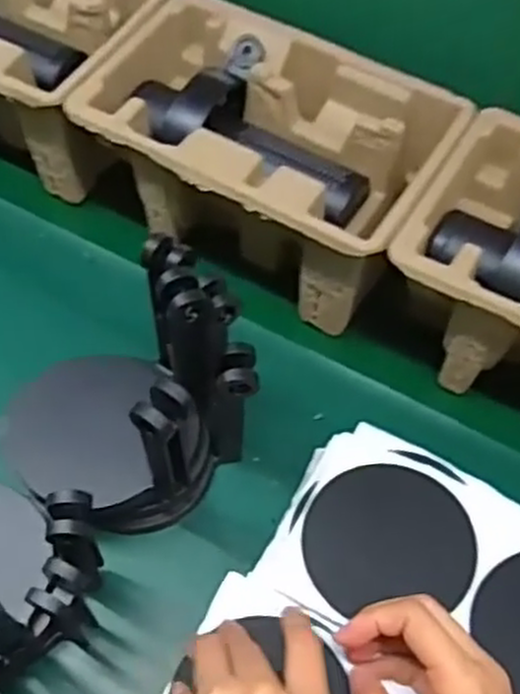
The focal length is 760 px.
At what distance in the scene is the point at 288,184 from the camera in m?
0.473

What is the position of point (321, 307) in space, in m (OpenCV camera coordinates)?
(0.040, -0.025, 0.526)

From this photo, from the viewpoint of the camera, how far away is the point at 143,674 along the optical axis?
41.9 cm

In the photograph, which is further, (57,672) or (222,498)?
(222,498)

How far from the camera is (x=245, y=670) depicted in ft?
1.110

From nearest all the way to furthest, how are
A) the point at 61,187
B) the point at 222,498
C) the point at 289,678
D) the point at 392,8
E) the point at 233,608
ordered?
1. the point at 289,678
2. the point at 233,608
3. the point at 222,498
4. the point at 61,187
5. the point at 392,8

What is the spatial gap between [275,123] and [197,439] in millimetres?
227

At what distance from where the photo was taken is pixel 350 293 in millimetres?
498

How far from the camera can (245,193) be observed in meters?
0.471

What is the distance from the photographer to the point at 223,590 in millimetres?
423

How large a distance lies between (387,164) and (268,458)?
0.205 m

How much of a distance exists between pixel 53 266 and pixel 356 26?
2.087 ft

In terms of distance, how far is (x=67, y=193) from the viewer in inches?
23.27

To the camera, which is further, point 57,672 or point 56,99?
point 56,99

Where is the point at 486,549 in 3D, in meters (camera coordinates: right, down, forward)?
(0.125, 0.113, 0.427)

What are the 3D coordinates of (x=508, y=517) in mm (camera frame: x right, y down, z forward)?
(143, 99, 446)

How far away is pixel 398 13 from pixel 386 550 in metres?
0.798

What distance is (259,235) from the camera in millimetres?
559

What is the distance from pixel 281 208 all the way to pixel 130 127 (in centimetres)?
11.5

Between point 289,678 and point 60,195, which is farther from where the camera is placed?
point 60,195

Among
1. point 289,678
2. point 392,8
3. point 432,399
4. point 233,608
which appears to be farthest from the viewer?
point 392,8

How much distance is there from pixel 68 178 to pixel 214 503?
0.889 ft

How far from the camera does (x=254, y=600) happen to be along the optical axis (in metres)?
0.414
